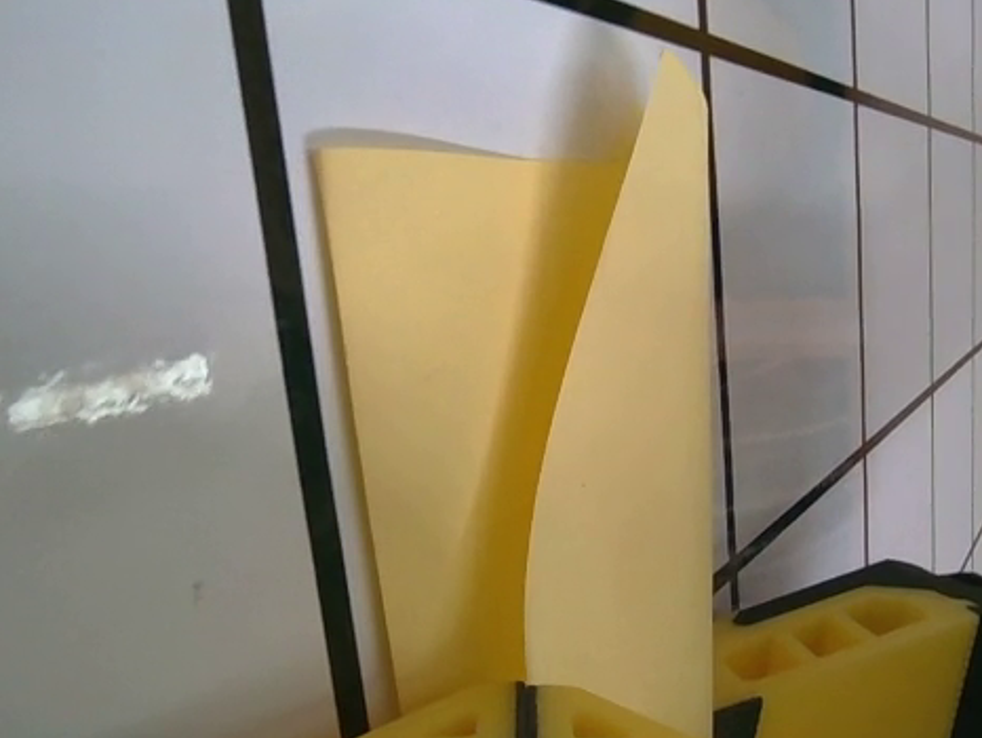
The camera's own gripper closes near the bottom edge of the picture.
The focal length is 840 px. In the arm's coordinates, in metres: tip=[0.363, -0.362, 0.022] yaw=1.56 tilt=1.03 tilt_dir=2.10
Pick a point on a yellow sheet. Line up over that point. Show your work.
Yellow sheet: pixel (525, 298)
Where the gripper would land: (452, 708)
Gap right in the image ≈ 0.012 m
Gap up in the image ≈ 0.051 m
Image right, in the arm's axes = (cos(yaw), sin(yaw)) = (cos(1.56), sin(1.56)) = (0.011, 1.000)
Image up, in the arm's axes = (-sin(yaw), cos(yaw)) = (-1.000, 0.011)
Move = gap right · image right + gap up · image up = 0.012 · (0.011, 1.000) + 0.051 · (-1.000, 0.011) = (-0.051, 0.013) m
Target = tip + move = (0.363, -0.362) + (-0.051, 0.013) = (0.312, -0.349) m
Distance to move = √((-0.051)² + 0.013²) = 0.053 m
Lined up before moving (within 0.02 m)? 0.053 ≥ 0.02, so no
